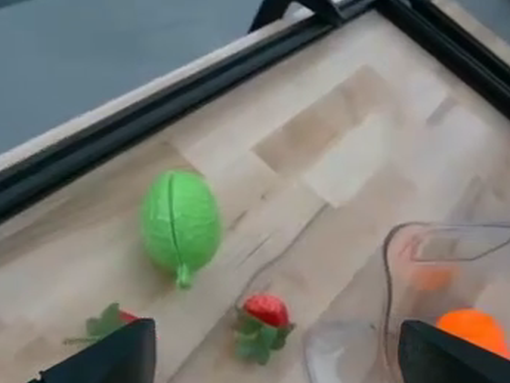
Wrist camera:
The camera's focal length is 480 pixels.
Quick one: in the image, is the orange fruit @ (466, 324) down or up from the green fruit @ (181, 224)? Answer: Down.
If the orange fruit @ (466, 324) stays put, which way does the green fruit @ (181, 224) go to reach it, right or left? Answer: Right.
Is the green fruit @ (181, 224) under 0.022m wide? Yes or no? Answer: No.
